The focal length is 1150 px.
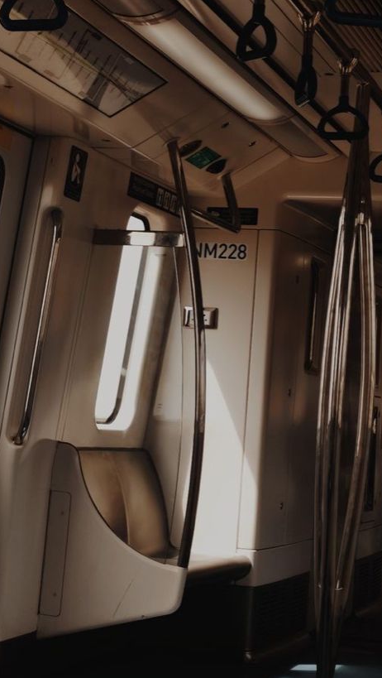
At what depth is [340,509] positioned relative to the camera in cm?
871

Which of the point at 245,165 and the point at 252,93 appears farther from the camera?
the point at 245,165

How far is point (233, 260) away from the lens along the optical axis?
24.0 feet

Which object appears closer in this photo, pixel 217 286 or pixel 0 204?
pixel 0 204

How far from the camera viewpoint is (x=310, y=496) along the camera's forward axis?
8222mm

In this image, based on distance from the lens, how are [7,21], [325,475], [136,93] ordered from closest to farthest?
[7,21]
[325,475]
[136,93]

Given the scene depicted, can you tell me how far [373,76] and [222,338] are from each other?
2.28 meters

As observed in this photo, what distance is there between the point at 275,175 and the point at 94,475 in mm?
2284

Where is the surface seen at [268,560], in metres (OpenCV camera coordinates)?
(0.49, 1.41, 7.31)

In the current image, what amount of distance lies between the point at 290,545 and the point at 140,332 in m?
2.30

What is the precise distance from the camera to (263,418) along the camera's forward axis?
7187mm

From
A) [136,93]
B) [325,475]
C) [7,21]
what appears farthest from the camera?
[136,93]

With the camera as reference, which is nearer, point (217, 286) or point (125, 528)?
point (125, 528)

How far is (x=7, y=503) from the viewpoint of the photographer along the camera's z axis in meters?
5.83

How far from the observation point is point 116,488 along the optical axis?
6.23 m

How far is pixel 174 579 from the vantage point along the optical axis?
19.3 feet

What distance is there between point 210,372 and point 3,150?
2.20 metres

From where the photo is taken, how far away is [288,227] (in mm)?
7415

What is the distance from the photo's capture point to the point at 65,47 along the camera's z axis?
15.5 feet

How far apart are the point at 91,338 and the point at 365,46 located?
2.37 meters

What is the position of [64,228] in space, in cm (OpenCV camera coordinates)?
(-67, -58, 607)

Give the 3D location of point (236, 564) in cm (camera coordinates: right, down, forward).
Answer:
(27, 136, 694)

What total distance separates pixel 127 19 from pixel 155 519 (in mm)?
2606
